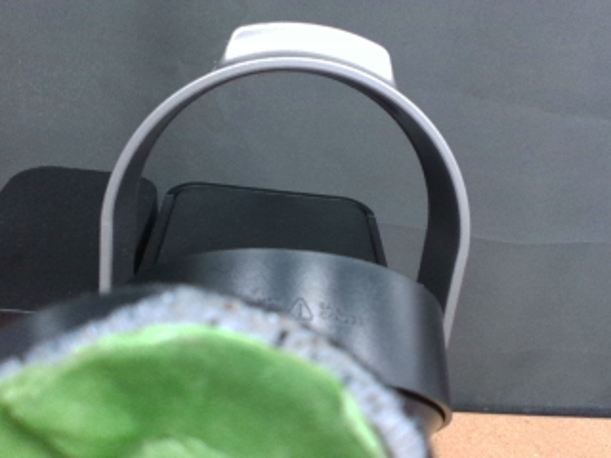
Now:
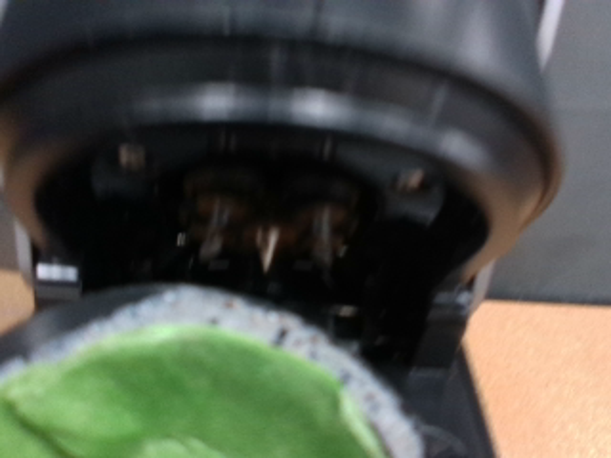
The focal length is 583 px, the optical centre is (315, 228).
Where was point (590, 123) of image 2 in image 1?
[535, 257]
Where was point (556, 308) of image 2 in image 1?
[517, 417]
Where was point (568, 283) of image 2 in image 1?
[527, 393]
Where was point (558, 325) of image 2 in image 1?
[519, 434]
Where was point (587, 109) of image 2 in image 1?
[531, 246]
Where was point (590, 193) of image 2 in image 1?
[541, 315]
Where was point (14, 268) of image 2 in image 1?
hidden
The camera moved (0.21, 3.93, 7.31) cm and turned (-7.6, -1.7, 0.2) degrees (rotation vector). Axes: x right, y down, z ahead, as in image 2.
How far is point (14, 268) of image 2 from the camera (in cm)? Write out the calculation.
Same point in image 1: hidden, so can't triangulate
Estimated depth ≈ 52.1 cm
